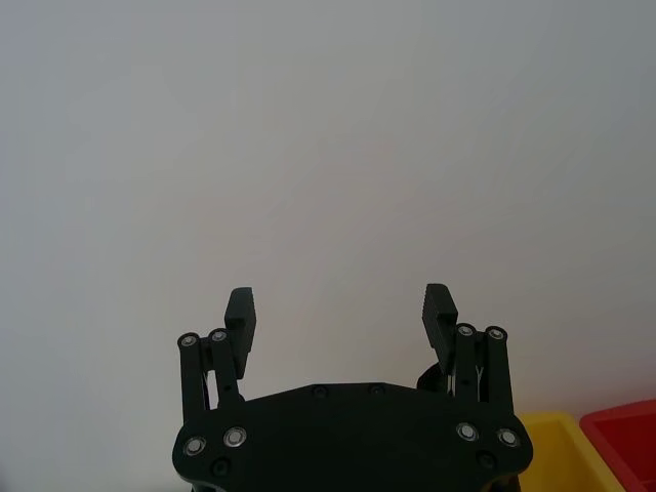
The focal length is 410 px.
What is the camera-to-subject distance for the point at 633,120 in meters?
0.308

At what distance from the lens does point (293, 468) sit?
0.312 ft

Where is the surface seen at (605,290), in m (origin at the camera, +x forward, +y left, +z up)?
(0.348, -0.242, -0.037)

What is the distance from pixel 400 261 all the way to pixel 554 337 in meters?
0.158

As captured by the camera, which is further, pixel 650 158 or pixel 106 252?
pixel 106 252

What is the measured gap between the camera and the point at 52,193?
1.151ft

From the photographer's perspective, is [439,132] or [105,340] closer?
[439,132]

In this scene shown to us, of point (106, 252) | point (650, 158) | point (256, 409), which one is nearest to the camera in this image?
point (256, 409)

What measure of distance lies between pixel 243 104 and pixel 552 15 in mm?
238

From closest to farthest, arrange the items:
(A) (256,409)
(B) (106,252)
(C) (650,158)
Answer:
(A) (256,409)
(C) (650,158)
(B) (106,252)

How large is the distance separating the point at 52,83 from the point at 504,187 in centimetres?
37.7

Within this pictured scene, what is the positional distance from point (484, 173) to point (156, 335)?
33.1 cm

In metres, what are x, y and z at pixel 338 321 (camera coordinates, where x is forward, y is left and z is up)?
(0.369, -0.011, -0.067)

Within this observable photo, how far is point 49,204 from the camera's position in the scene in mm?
354

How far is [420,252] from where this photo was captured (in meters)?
0.347

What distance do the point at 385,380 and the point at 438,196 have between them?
0.179m

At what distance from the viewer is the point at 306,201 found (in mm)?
339

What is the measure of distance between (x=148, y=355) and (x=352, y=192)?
25.4 centimetres

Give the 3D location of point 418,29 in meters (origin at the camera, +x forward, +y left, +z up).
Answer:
(0.296, -0.068, 0.162)

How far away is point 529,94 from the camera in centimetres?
30.6

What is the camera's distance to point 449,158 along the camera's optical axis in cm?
32.3

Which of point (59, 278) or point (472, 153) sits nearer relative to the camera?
point (472, 153)

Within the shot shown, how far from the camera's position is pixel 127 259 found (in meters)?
0.364
